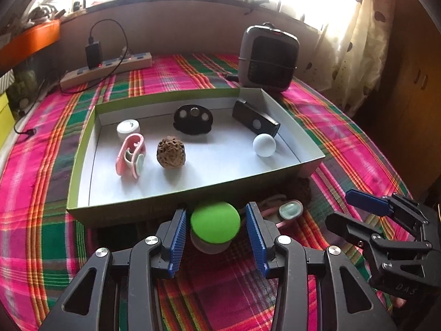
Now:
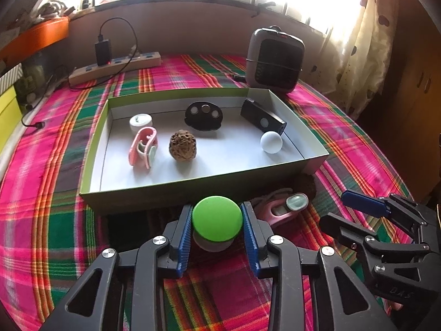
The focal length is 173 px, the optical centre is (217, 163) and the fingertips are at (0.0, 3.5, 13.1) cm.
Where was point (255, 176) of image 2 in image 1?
[249, 183]
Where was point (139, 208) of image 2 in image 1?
[127, 221]
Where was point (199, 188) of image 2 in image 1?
[189, 199]
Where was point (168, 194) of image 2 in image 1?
[156, 206]
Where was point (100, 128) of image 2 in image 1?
[87, 136]
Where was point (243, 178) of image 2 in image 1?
[236, 186]
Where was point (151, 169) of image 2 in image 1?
[140, 178]
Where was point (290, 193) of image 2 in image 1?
[284, 200]
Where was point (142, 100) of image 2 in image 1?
[130, 104]
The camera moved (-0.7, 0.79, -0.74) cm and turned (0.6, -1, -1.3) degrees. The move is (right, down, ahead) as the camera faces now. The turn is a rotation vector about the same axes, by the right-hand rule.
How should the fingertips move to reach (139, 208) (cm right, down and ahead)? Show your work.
Same point in image 1: (127, 221)
Lens distortion: too large to triangulate
Estimated depth ≈ 12.9 cm
Right of the camera ≈ -6.4 cm
Down from the camera ≈ 3.8 cm
Offset = (right, down, depth) − fingertips = (-6.4, 3.8, 12.9) − (0.0, 3.5, 13.1) = (-6.4, 0.3, -0.2) cm
Is that point where the fingertips would close? no
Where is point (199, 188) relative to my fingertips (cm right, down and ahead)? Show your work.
Same point in image 1: (189, 199)
Lens distortion: small
With the camera's turn undone = (189, 199) rotated by (-0.6, 1, 1.3) degrees = (191, 200)
Parallax in y = 200 − 188 = 12 px
Pixels from centre = 200 − 163 = 37 px
Depth = (focal length × move down − pixels from centre × move ahead) ÷ parallax = (173 × 0.79 − 37 × (-0.74)) ÷ 12 = (136.67 − (-27.38)) ÷ 12 = 164.05 ÷ 12 = 13.7 cm
Right of the camera = (x − centre x) × depth ÷ focal length = (199 − 217) × 13.7 ÷ 173 = -1.4 cm
Down from the camera = (y − centre y) × depth ÷ focal length = (188 − 163) × 13.7 ÷ 173 = 2.0 cm
Offset = (right, down, depth) − fingertips = (-1.4, 2.0, 13.7) − (0.0, 3.5, 13.1) = (-1.4, -1.5, 0.6) cm
Is that point where the fingertips would close? maybe
